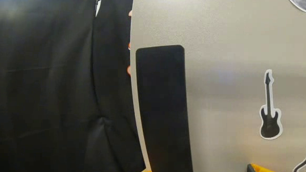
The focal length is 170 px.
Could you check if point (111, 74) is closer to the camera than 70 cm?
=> no
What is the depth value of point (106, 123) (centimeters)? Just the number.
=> 93.6
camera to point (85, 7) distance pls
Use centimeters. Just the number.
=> 90.8
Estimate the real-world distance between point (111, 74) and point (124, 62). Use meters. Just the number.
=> 0.102
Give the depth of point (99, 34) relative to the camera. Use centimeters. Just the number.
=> 95.5
